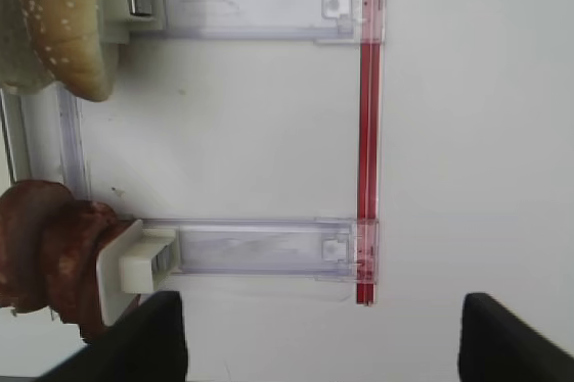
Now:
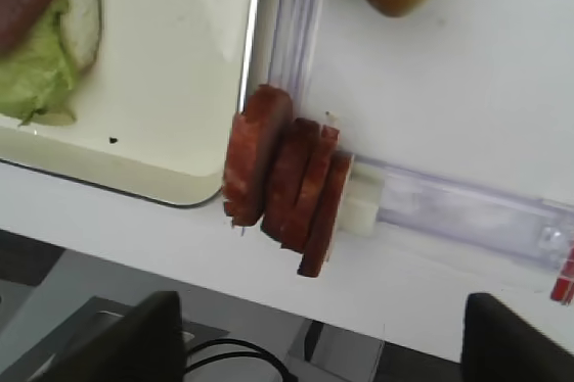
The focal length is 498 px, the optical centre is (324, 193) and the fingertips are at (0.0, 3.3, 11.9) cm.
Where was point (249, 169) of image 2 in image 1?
[4, 260]
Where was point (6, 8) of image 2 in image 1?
out of view
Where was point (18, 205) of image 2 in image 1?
out of view
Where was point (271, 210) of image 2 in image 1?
[49, 292]
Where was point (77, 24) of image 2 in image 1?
out of view
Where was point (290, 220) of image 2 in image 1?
[58, 296]
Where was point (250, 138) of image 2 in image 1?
out of view
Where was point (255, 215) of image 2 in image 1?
[37, 299]
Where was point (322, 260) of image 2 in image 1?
[102, 325]
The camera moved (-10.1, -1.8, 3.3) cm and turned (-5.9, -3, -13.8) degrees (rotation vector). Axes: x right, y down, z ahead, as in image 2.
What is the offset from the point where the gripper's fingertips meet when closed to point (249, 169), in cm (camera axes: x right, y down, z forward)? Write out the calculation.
Same point in image 1: (4, 260)
Lens distortion: small
Without the rotation = (4, 260) rotated by (5.9, 3, 13.8) degrees = (39, 135)
Parallax in x = 39 − 249 = -210 px
Pixels from centre = 39 − 324 = -285 px
Depth = (focal length × move right − pixels from centre × move ahead) ÷ parallax = (498 × (-10.1) − (-285) × 3.3) ÷ (-210) = (-5029.8 − (-940.5)) ÷ (-210) = -4089.3 ÷ (-210) = 19.5 cm
Right of the camera = (x − centre x) × depth ÷ focal length = (249 − 324) × 19.5 ÷ 498 = -2.9 cm
Down from the camera = (y − centre y) × depth ÷ focal length = (169 − 193) × 19.5 ÷ 498 = -0.9 cm
Offset = (right, down, depth) − fingertips = (-2.9, -0.9, 19.5) − (0.0, 3.3, 11.9) = (-2.9, -4.2, 7.6) cm
Would the fingertips close on that exact spot? no
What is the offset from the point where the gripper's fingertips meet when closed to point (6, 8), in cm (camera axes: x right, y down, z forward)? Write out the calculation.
Same point in image 1: out of view, so can't triangulate
Depth ≈ 23.5 cm
Right of the camera ≈ -14.8 cm
Down from the camera ≈ -8.7 cm
Offset = (right, down, depth) − fingertips = (-14.8, -8.7, 23.5) − (0.0, 3.3, 11.9) = (-14.8, -12.0, 11.6) cm
Would the fingertips close on that exact spot? no
